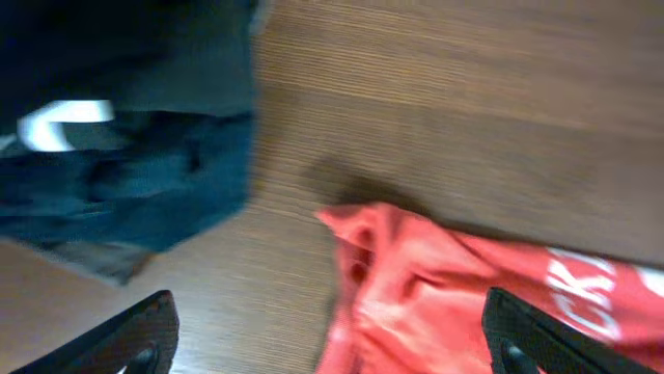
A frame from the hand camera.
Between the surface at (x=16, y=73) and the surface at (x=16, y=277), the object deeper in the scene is the surface at (x=16, y=277).
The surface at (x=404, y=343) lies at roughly 24.8 cm from the camera.
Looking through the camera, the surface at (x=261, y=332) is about 28.1 cm away.
